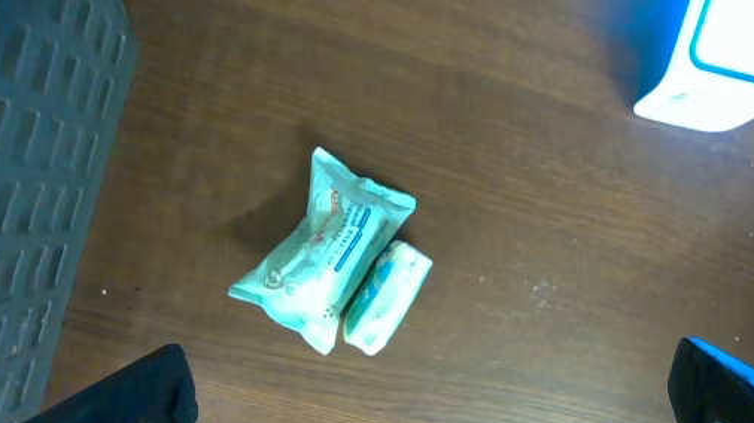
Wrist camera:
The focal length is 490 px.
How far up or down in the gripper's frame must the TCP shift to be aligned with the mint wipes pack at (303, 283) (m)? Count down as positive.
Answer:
0.119
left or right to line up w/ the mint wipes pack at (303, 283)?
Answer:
left
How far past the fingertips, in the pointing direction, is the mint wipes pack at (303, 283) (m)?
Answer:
0.190
